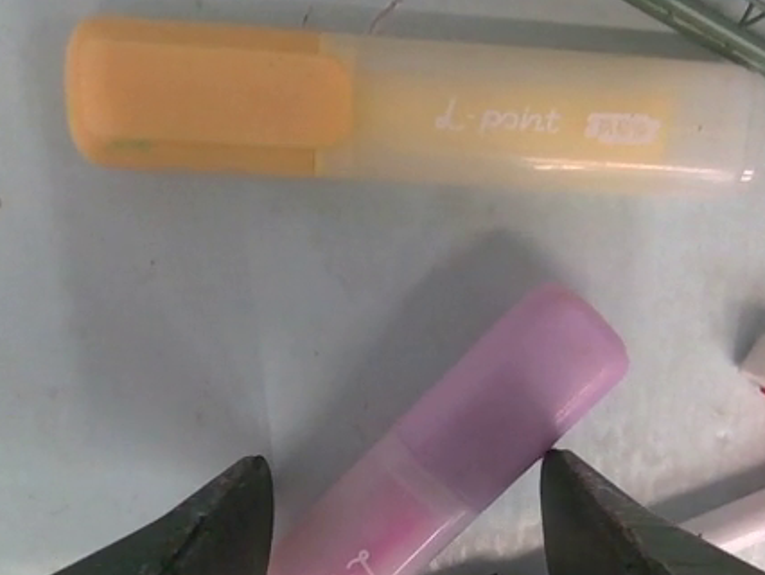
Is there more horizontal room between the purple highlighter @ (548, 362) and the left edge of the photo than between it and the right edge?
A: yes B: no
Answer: A
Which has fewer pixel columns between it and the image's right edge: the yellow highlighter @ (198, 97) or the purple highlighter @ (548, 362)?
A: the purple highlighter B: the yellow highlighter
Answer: A
